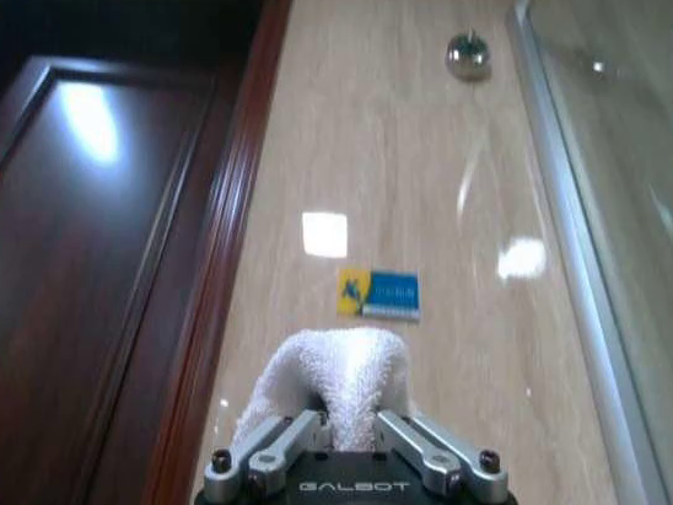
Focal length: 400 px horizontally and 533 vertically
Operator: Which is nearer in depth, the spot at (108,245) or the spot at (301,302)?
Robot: spot at (301,302)
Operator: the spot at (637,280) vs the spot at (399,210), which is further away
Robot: spot at (399,210)
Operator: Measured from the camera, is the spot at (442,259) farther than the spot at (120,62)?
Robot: Nope
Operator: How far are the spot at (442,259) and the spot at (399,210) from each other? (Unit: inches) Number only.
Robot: 3.8
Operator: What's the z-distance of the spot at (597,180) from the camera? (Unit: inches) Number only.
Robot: 24.6
